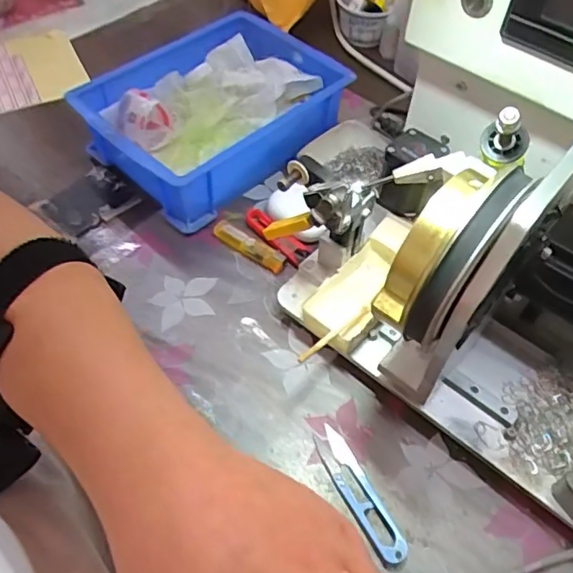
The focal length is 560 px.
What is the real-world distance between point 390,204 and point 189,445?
0.352 m

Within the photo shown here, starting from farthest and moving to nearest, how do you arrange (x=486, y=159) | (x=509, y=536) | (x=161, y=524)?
(x=509, y=536)
(x=486, y=159)
(x=161, y=524)

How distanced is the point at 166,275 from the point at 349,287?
17.3cm

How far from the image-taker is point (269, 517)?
220 mm

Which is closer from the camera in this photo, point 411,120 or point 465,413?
point 465,413

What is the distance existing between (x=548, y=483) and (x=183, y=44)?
0.565m

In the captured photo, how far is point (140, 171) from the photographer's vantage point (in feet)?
1.942

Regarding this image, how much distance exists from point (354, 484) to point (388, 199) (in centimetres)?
25.6

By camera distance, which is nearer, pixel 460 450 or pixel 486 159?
pixel 486 159

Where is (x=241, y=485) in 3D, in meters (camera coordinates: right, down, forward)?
(-0.018, 0.082, 0.231)

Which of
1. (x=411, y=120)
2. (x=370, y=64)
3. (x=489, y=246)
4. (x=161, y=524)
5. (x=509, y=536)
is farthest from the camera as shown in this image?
(x=370, y=64)

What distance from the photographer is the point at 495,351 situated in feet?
1.470

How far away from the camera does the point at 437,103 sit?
45.7 cm

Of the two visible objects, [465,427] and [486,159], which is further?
[465,427]

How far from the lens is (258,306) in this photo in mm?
499

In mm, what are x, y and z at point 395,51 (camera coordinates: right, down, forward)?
(139, -299, 710)

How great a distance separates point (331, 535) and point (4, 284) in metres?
0.188

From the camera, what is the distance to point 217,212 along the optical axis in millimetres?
567

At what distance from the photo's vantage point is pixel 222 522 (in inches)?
8.30

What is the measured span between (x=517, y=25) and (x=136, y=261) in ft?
1.216

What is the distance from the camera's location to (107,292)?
0.984 ft

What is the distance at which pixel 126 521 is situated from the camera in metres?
0.214

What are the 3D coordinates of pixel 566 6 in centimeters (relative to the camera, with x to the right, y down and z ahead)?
(17.4, -17.4, 34.5)
